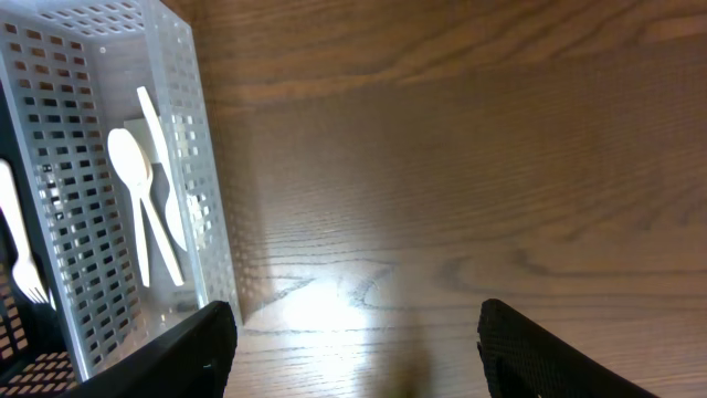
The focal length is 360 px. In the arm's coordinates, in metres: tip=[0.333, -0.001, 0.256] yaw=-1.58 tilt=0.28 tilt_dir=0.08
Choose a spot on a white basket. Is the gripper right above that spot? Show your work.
White basket: at (86, 50)
Going straight down, the gripper lands at: (358, 192)
Offset right in the image ≈ -0.260 m
Offset up in the image ≈ 0.136 m
Image right, in the arm's axes = (cos(yaw), sin(yaw)) = (cos(-1.58), sin(-1.58)) = (-0.009, -1.000)
Image up, in the arm's axes = (-sin(yaw), cos(yaw)) = (1.000, -0.009)
Move = offset right × image right + offset up × image up = -0.260 × (-0.009, -1.000) + 0.136 × (1.000, -0.009) = (0.138, 0.259) m
Target = tip + move = (0.333, -0.001) + (0.138, 0.259) = (0.471, 0.258) m
Length of the move = √(0.138² + 0.259²) = 0.293 m
Lined up (within 0.02 m)? 0.293 ≥ 0.02, so no
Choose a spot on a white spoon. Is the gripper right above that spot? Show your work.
White spoon: at (144, 94)
Going straight down, the gripper lands at: (358, 192)
Offset right in the image ≈ -0.209 m
Offset up in the image ≈ 0.095 m
Image right, in the arm's axes = (cos(yaw), sin(yaw)) = (cos(-1.58), sin(-1.58)) = (-0.009, -1.000)
Image up, in the arm's axes = (-sin(yaw), cos(yaw)) = (1.000, -0.009)
Move = offset right × image right + offset up × image up = -0.209 × (-0.009, -1.000) + 0.095 × (1.000, -0.009) = (0.097, 0.208) m
Target = tip + move = (0.333, -0.001) + (0.097, 0.208) = (0.430, 0.207) m
Length of the move = √(0.097² + 0.208²) = 0.230 m
Lined up (within 0.02 m)? 0.230 ≥ 0.02, so no
